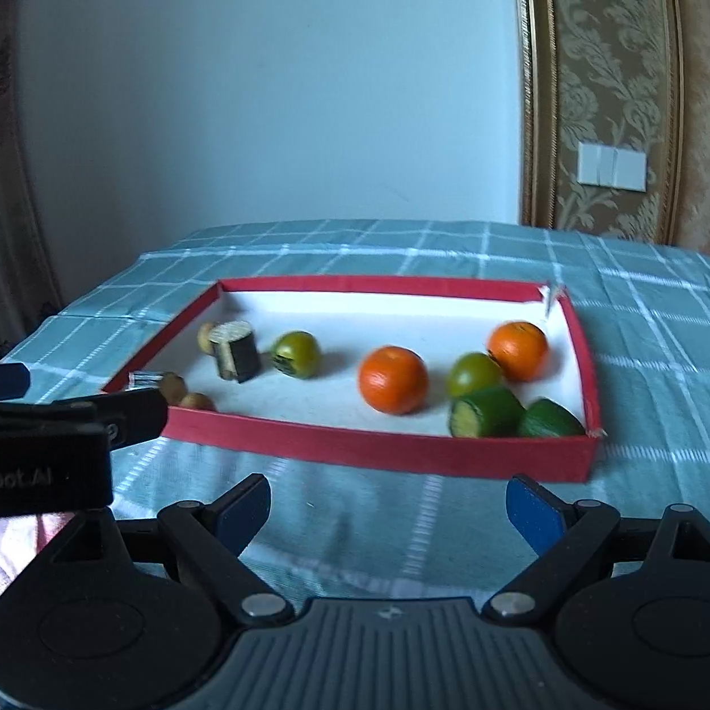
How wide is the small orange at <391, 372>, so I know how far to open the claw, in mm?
Just about 43 millimeters.
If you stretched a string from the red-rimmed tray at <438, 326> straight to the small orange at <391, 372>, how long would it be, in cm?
Best guess: 11.3 centimeters.
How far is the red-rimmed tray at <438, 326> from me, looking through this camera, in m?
Maybe 0.352 meters.
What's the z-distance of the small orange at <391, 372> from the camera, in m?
That's 0.254 meters.
